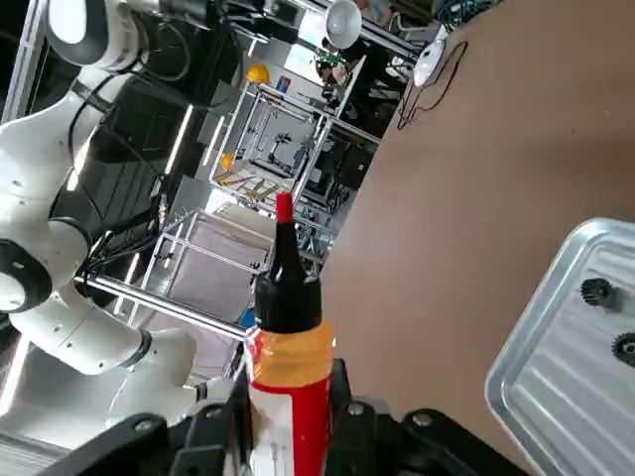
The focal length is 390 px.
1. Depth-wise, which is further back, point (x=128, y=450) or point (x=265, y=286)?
Point (x=265, y=286) is further.
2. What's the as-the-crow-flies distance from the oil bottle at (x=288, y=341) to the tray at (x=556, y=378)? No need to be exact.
roughly 30 centimeters
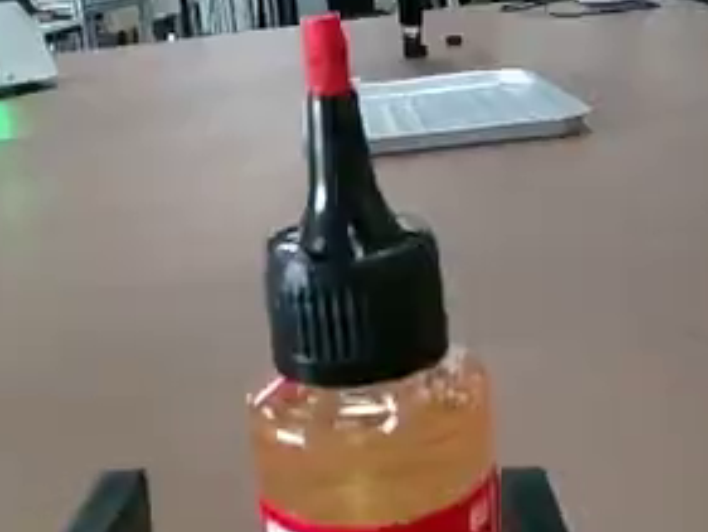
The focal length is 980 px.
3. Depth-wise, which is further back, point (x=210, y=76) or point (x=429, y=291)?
Point (x=210, y=76) is further.
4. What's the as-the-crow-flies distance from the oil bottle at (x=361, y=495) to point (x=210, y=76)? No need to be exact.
roughly 111 centimeters
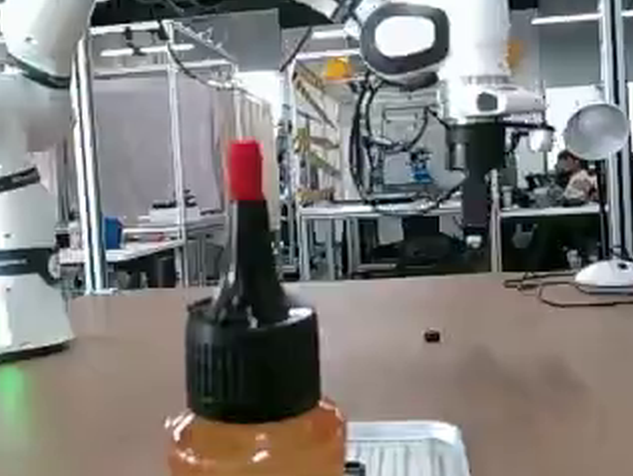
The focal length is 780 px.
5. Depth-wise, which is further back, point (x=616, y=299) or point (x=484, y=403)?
Point (x=616, y=299) is further.
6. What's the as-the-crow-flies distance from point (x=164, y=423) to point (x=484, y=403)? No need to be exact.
roughly 31 centimeters
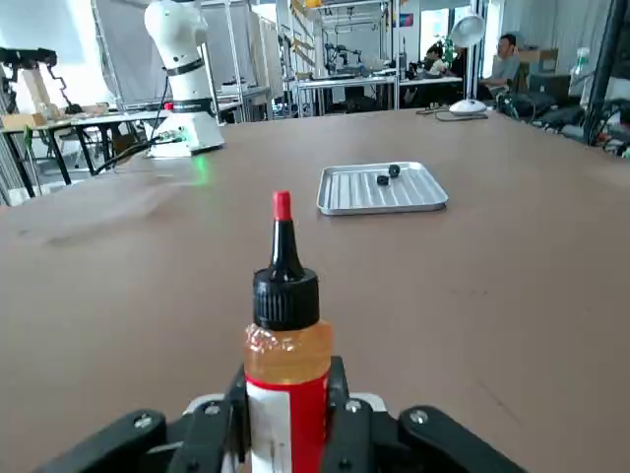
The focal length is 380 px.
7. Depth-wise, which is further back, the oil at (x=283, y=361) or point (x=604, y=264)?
Point (x=604, y=264) is further.
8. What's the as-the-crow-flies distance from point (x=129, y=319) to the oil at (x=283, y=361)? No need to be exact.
roughly 31 centimeters
